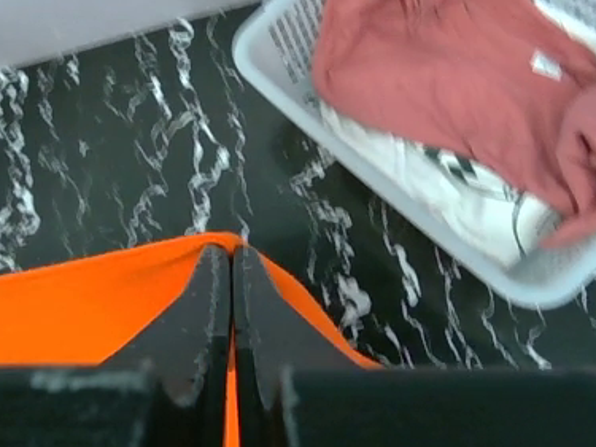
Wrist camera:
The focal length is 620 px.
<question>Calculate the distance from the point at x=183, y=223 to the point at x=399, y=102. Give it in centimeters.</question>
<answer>about 24.0 centimetres</answer>
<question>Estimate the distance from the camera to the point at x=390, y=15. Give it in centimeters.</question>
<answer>about 60.6 centimetres</answer>
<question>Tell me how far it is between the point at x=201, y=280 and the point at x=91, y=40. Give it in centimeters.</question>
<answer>about 65.7 centimetres</answer>
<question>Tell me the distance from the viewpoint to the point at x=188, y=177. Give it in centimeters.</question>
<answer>about 63.5 centimetres</answer>
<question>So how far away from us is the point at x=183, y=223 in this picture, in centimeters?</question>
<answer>about 62.0 centimetres</answer>
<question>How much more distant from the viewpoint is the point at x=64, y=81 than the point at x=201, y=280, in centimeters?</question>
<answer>about 57.1 centimetres</answer>
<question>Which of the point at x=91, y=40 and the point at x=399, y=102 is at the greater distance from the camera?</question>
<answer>the point at x=91, y=40</answer>
